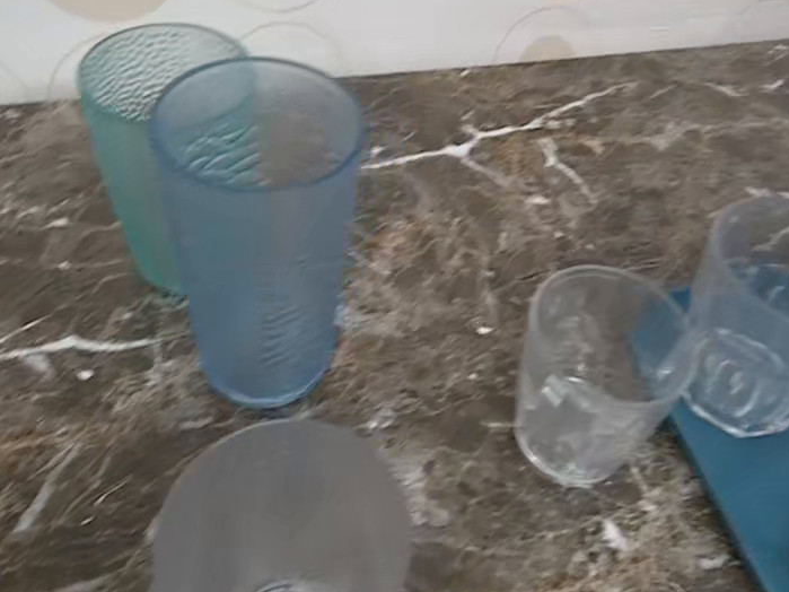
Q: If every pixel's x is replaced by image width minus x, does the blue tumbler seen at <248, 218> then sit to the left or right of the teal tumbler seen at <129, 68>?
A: left
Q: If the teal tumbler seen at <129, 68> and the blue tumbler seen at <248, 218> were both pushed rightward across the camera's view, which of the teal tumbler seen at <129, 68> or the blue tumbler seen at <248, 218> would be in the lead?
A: the blue tumbler
